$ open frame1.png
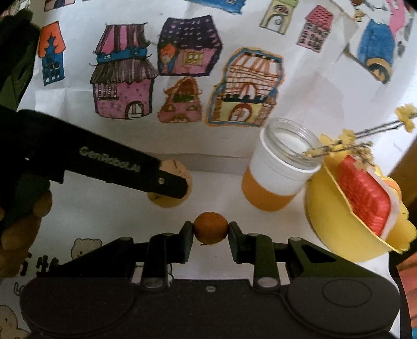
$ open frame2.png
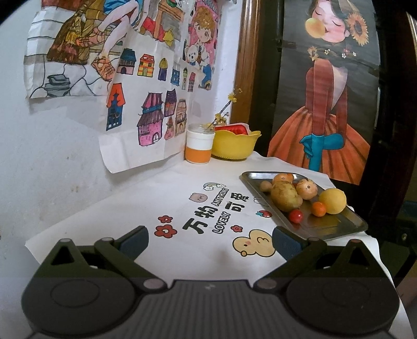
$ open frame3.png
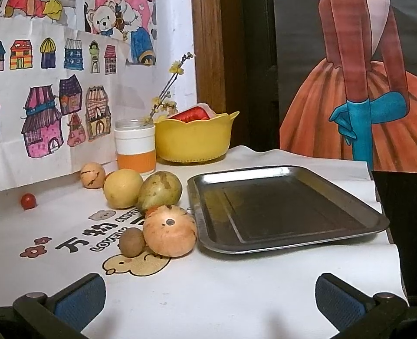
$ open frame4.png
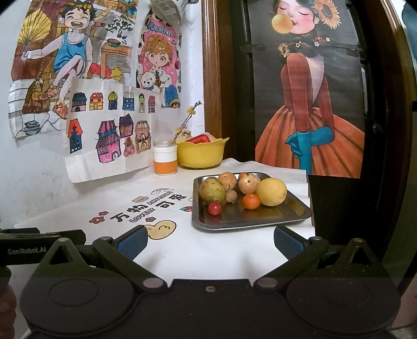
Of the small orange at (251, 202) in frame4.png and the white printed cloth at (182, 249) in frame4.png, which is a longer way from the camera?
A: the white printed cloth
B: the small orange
B
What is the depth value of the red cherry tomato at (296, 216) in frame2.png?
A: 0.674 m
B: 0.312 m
B
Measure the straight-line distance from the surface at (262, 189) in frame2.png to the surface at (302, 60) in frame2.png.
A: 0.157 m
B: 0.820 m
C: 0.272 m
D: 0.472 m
B
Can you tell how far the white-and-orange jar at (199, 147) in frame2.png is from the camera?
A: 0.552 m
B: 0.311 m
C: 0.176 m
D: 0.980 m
A
